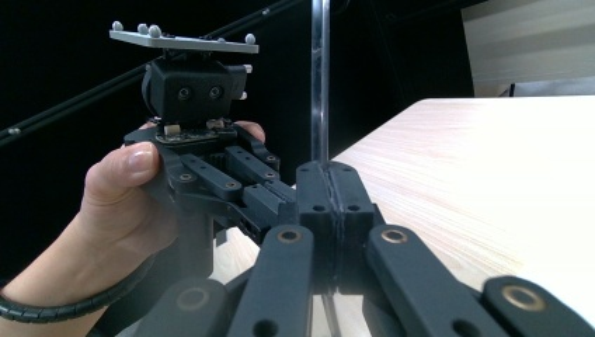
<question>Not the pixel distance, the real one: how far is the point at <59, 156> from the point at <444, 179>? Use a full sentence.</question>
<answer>A straight line from the point at <59, 156> to the point at <444, 179> would be 121.7 cm long.</answer>
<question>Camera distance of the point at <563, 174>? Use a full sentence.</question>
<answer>In this image, the depth of the point at <563, 174> is roughly 32.0 cm.</answer>
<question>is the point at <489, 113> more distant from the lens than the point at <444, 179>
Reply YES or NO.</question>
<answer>YES</answer>
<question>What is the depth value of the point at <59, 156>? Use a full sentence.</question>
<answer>Looking through the camera, the point at <59, 156> is about 105.8 cm away.</answer>
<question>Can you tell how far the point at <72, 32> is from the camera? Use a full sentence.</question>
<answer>The camera sees the point at <72, 32> at a depth of 100.1 cm.</answer>
